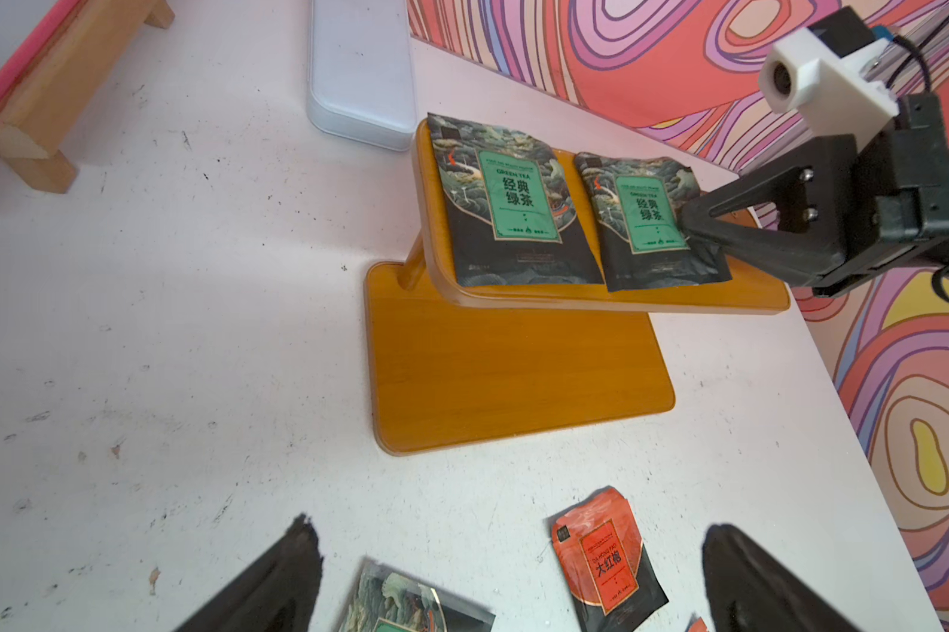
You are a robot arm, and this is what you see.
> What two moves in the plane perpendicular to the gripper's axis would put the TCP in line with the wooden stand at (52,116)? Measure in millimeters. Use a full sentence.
To center the wooden stand at (52,116) on the tool axis, the gripper moves 229 mm to the left and 83 mm up.
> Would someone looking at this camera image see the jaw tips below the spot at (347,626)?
No.
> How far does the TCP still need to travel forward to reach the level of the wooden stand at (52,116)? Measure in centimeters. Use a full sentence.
Along the gripper's pointing direction, the wooden stand at (52,116) lies ahead of the fingertips by 16.0 cm.
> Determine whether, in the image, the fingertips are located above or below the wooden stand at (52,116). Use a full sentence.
In the image, the fingertips are below the wooden stand at (52,116).
